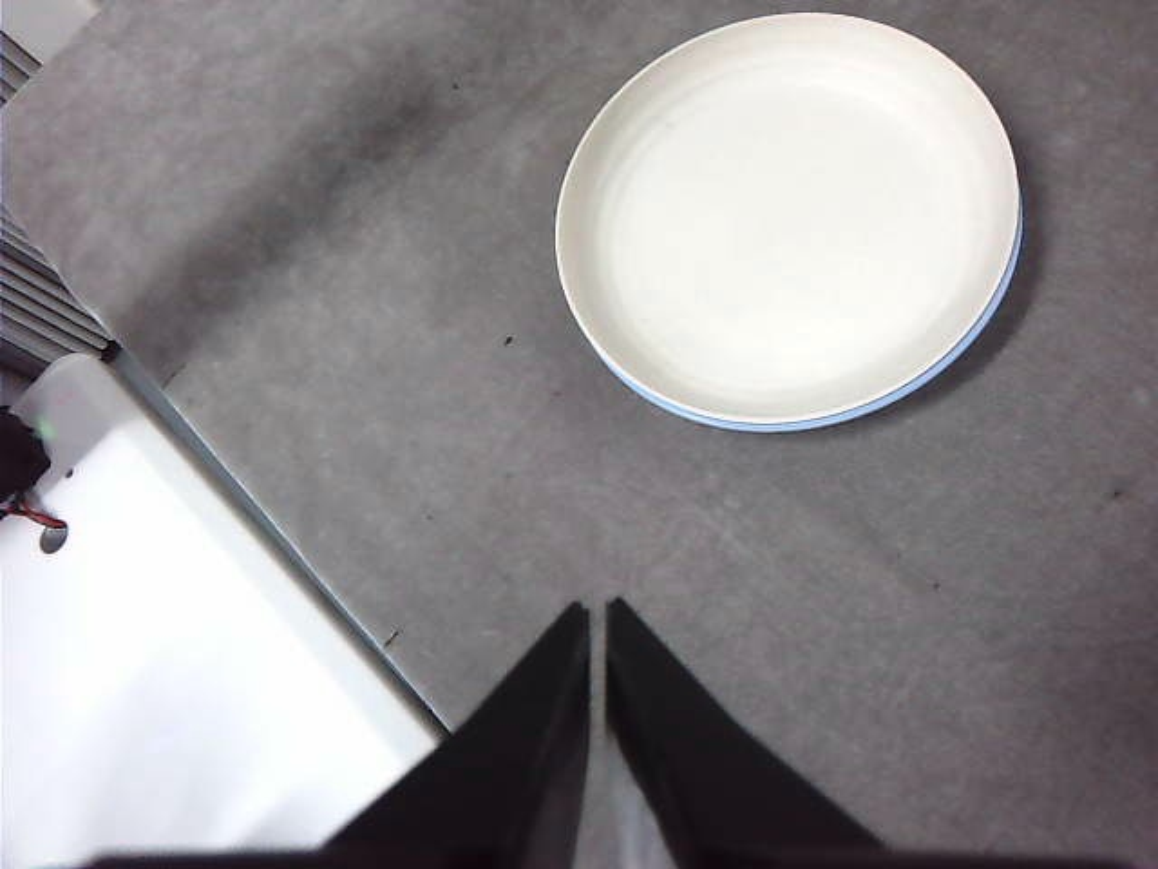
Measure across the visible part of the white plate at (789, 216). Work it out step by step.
Real size ≈ 20.0 cm
Edge pixels: (566, 296), (1009, 148)
Size in the image = √((1009 - 566)² + (296 - 148)²) = 467 px
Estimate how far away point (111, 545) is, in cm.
44.4
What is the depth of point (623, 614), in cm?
11.7
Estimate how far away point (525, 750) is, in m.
0.08
